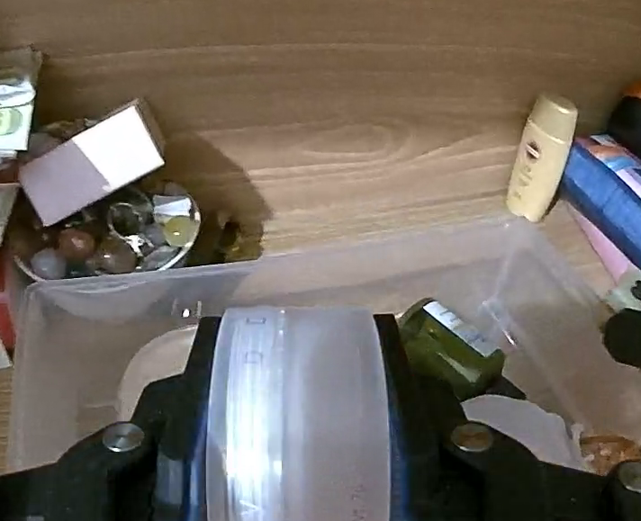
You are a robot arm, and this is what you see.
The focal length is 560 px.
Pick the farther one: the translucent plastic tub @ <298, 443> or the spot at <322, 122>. The spot at <322, 122>, it's more distant.
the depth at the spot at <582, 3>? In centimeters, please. That's 35.0cm.
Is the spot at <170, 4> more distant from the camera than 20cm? yes
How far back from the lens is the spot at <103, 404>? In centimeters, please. Roughly 25.1cm from the viewpoint.
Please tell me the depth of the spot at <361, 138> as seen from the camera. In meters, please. Roughly 0.368m from the viewpoint.
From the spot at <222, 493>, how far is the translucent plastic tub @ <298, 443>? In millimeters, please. I get 14mm.
